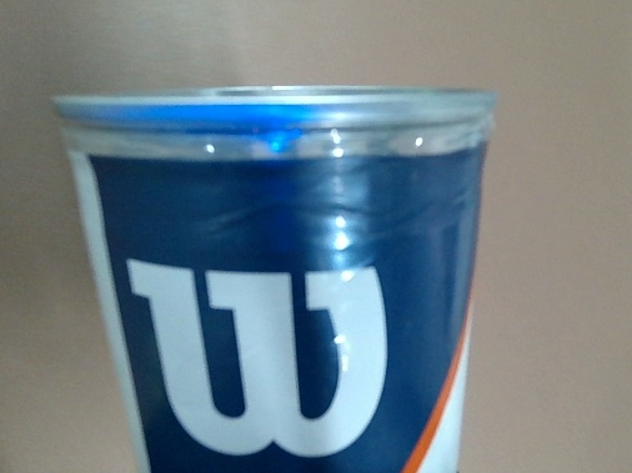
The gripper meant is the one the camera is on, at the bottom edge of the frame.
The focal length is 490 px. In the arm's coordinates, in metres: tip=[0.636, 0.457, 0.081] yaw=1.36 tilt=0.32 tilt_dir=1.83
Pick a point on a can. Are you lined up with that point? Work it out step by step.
Can: at (296, 348)
Going straight down, the gripper lands at: (281, 400)
Error right in the image ≈ -0.022 m, ignoring height (the point only appears right of the landing spot because of the viewpoint)
Error up in the image ≈ 0.045 m
Image right, in the arm's axes = (cos(yaw), sin(yaw)) = (cos(1.36), sin(1.36)) = (0.209, 0.978)
Image up, in the arm's axes = (-sin(yaw), cos(yaw)) = (-0.978, 0.209)
Move = error right × image right + error up × image up = -0.022 × (0.209, 0.978) + 0.045 × (-0.978, 0.209) = (-0.049, -0.012) m
Target = tip + move = (0.636, 0.457) + (-0.049, -0.012) = (0.587, 0.445) m
Length of the move = √((-0.049)² + (-0.012)²) = 0.050 m
Lined up (within 0.02 m)? 0.050 ≥ 0.02, so no
